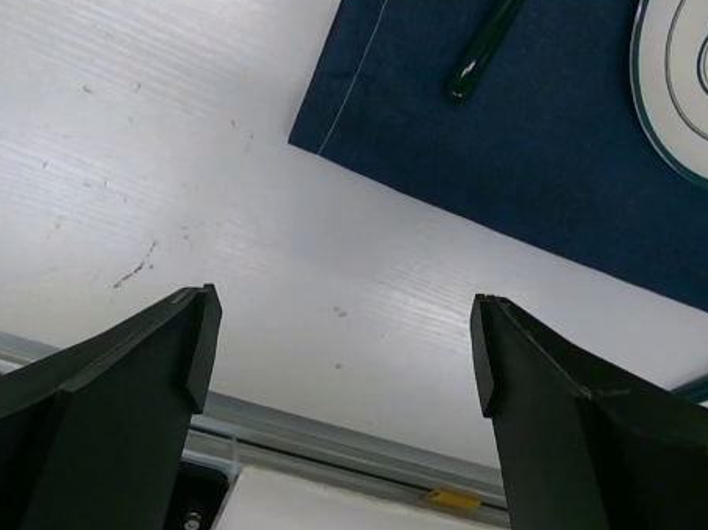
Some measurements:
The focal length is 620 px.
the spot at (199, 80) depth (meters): 0.32
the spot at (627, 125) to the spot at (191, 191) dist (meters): 0.25
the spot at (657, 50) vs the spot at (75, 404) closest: spot at (75, 404)
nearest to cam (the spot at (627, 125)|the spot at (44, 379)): spot at (44, 379)
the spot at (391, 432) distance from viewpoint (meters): 0.43
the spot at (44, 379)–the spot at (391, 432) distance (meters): 0.36
